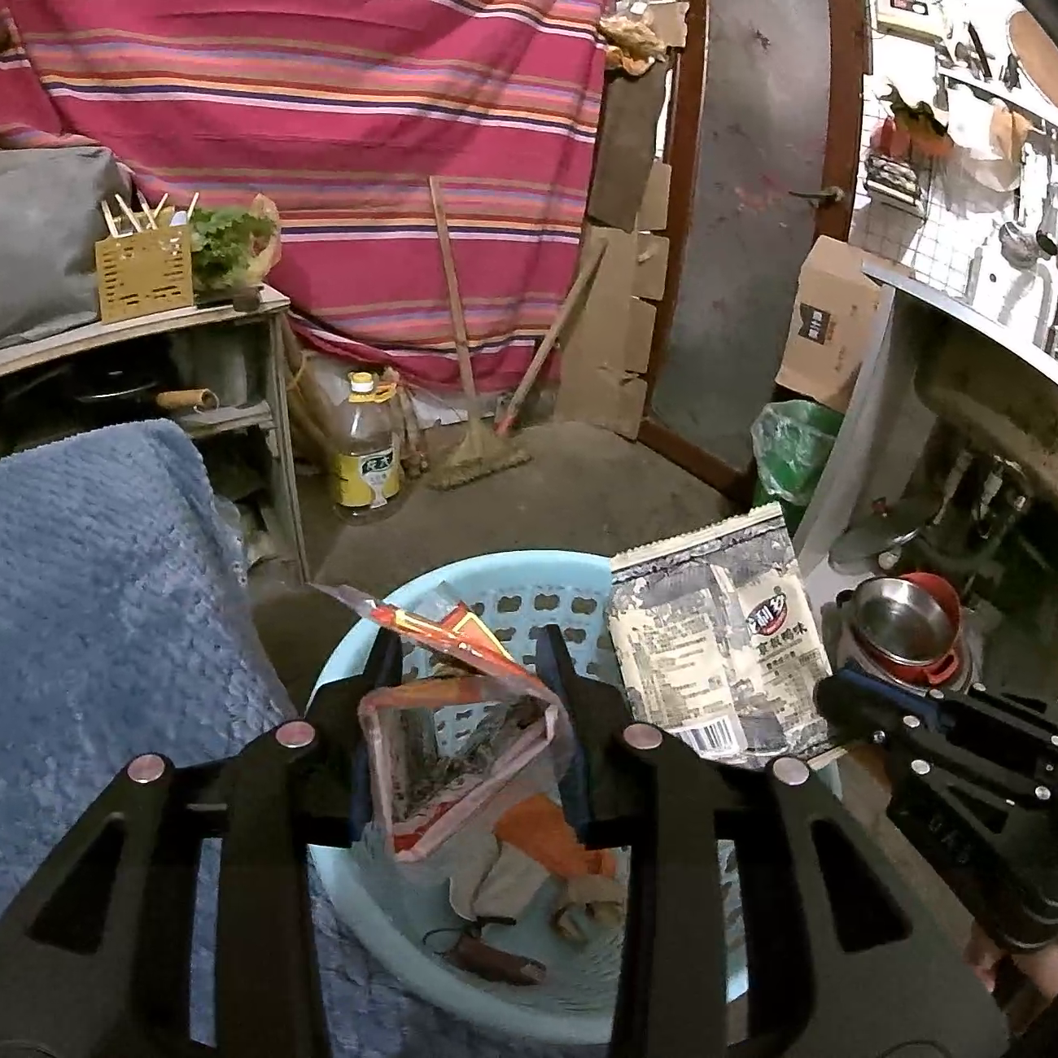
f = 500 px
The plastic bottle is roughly 131 mm across.
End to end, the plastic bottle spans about 334 mm.
